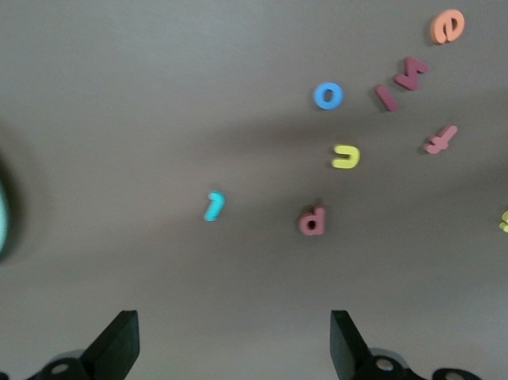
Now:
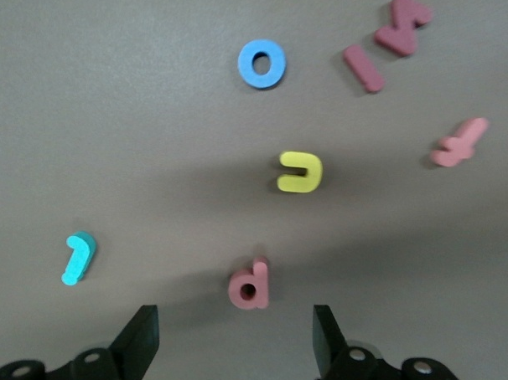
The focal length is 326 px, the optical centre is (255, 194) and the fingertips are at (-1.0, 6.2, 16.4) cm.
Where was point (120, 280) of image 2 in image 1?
[237, 218]
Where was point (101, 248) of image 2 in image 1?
[228, 199]
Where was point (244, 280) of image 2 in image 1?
[309, 218]
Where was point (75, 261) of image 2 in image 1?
[212, 207]
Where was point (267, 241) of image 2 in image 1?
[324, 196]
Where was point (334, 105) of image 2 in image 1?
[368, 117]
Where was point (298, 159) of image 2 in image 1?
[345, 149]
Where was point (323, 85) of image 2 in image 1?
[362, 106]
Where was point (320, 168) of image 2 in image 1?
[358, 155]
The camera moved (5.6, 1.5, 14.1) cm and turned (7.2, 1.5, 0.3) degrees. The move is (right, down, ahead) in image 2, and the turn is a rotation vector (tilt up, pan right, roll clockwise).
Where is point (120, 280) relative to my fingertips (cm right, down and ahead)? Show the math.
Match in image 1: (237, 218)
Lens distortion: small
Corrected for the turn = (237, 218) rotated by (-7.2, -1.5, -0.3) degrees = (228, 260)
Parallax in x = 228 − 120 = 108 px
Pixels from centre = 228 − 255 = -27 px
Depth = (focal length × move right − pixels from centre × move ahead) / parallax = (326 × 5.6 − (-27) × 14.1) / 108 = (1825.6 − (-380.7)) / 108 = 2206.3 / 108 = 20.4 cm
Right of the camera = (x − centre x) × depth / focal length = (120 − 255) × 20.4 / 326 = -8.4 cm
Down from the camera = (y − centre y) × depth / focal length = (280 − 194) × 20.4 / 326 = 5.4 cm
Offset = (right, down, depth) − fingertips = (-8.4, 5.4, 20.4) − (-1.0, 6.2, 16.4) = (-7.4, -0.8, 4.0) cm
Is that point where the fingertips would close? no
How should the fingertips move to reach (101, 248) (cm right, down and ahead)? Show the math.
Match in image 1: (228, 199)
Lens distortion: small
Corrected for the turn = (228, 199) rotated by (-7.2, -1.5, -0.3) degrees = (219, 241)
Parallax in x = 219 − 101 = 118 px
Pixels from centre = 219 − 255 = -36 px
Depth = (focal length × move right − pixels from centre × move ahead) / parallax = (326 × 5.6 − (-36) × 14.1) / 118 = (1825.6 − (-507.6)) / 118 = 2333.2 / 118 = 19.8 cm
Right of the camera = (x − centre x) × depth / focal length = (101 − 255) × 19.8 / 326 = -9.4 cm
Down from the camera = (y − centre y) × depth / focal length = (248 − 194) × 19.8 / 326 = 3.3 cm
Offset = (right, down, depth) − fingertips = (-9.4, 3.3, 19.8) − (-1.0, 6.2, 16.4) = (-8.4, -2.9, 3.4) cm
Is that point where the fingertips would close? no
